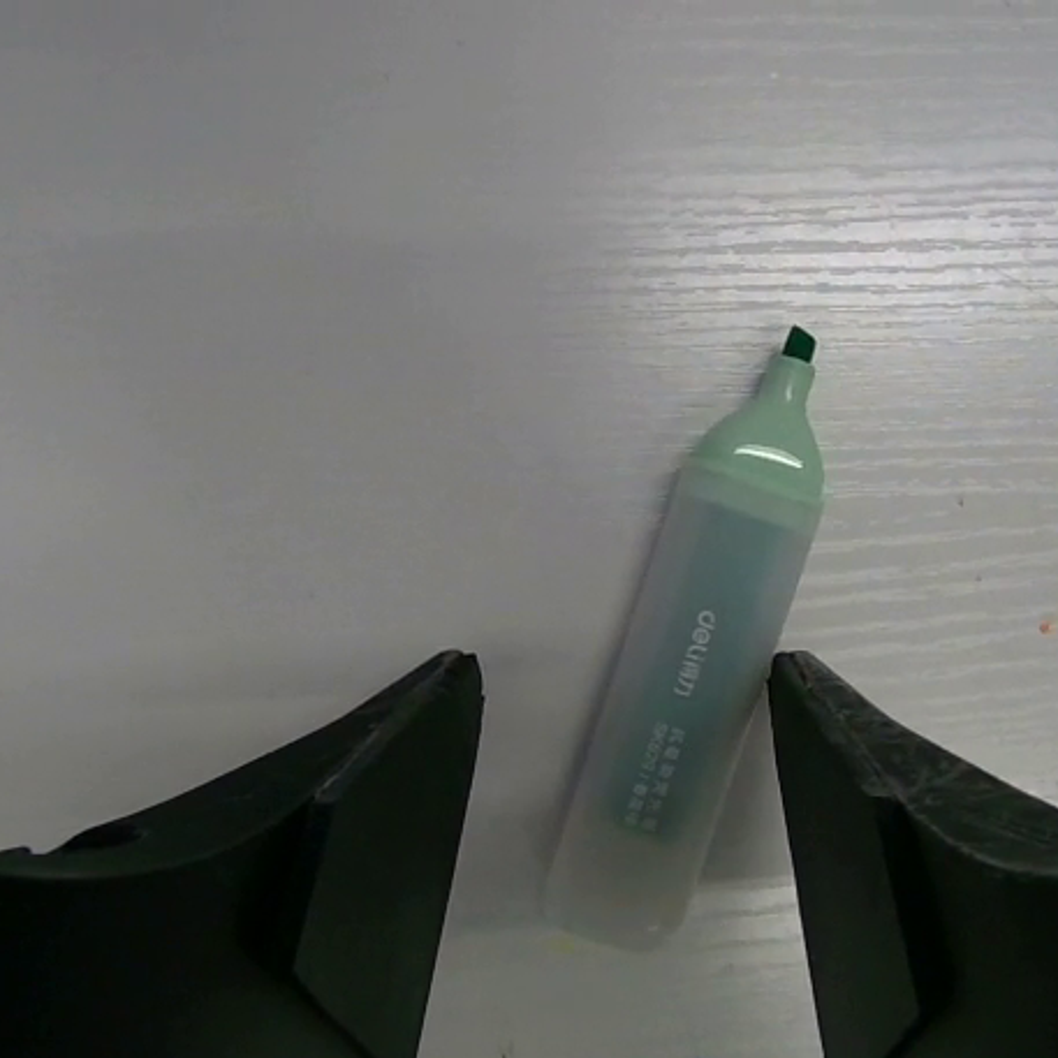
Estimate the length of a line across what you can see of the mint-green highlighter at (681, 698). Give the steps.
Physical size ≈ 10.8 cm
Endpoints: (602, 941), (802, 329)
Size in the image = √((802 - 602)² + (941 - 329)²) = 644 px
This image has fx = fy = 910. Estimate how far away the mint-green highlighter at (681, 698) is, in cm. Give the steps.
Distance from the camera = focal length × physical size / size in the image = 910 × 10.8 / 644 = 15.3 cm
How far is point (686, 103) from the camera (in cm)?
14.7
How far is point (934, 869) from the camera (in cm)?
6.5
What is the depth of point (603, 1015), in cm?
15.5
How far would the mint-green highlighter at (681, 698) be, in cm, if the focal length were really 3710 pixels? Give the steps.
Distance from the camera = focal length × physical size / size in the image = 3710 × 10.8 / 644 = 62.2 cm
